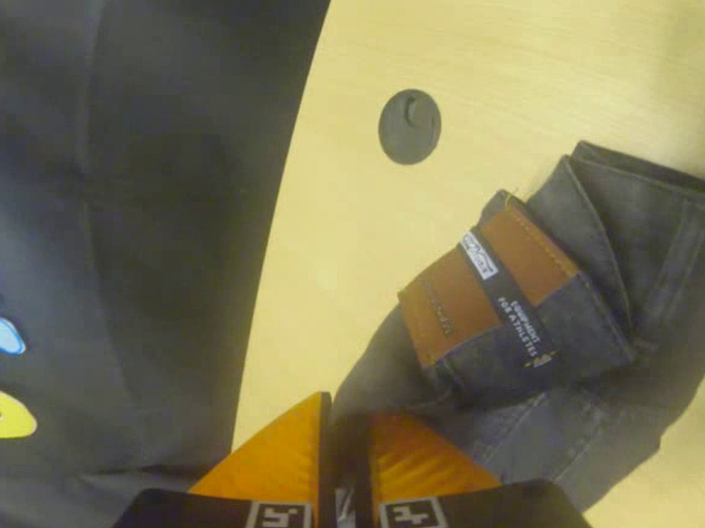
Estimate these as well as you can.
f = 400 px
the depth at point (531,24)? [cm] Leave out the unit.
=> 18.6
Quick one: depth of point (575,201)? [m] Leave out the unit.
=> 0.171
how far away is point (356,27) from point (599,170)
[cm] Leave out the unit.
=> 28.3
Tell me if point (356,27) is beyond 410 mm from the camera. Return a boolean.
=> False
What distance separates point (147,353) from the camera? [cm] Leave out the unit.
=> 62.5
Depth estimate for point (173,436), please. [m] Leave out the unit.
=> 0.838
